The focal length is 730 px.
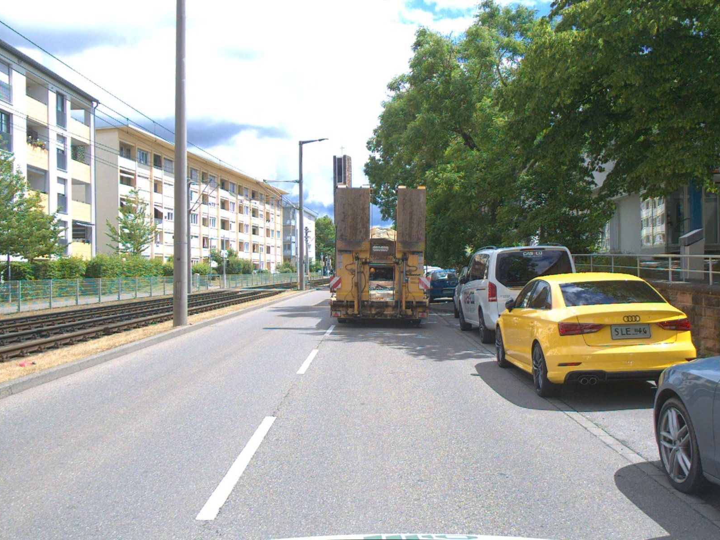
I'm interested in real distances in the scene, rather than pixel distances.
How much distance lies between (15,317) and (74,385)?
1754 centimetres

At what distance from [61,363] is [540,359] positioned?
7266 millimetres

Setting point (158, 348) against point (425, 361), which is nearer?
point (425, 361)

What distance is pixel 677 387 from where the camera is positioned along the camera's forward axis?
509cm

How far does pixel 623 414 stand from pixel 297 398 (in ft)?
11.9

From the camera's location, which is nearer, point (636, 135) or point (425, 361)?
point (425, 361)

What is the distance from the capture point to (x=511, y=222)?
26.1 metres

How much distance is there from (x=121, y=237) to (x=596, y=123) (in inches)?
2350

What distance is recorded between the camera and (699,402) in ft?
15.5

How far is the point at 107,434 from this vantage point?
263 inches

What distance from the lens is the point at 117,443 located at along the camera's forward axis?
638 centimetres

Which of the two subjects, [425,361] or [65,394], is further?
[425,361]

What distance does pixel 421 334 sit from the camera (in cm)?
1728

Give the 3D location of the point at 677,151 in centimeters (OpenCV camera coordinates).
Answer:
(766, -272, 1729)

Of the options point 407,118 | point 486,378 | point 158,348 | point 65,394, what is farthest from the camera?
point 407,118

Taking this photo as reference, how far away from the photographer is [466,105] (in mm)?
23894

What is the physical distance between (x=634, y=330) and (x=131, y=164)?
71162mm

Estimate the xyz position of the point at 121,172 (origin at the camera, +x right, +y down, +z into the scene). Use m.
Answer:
(-23.84, -9.32, 73.40)

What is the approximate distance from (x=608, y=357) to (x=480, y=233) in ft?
67.5

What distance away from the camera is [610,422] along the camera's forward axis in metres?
7.22

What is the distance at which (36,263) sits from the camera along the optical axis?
39.5m

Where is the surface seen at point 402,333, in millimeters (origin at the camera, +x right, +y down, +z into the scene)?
(996, 1435, 17110)

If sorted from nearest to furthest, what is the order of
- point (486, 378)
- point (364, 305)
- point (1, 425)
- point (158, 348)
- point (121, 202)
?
1. point (1, 425)
2. point (486, 378)
3. point (158, 348)
4. point (364, 305)
5. point (121, 202)
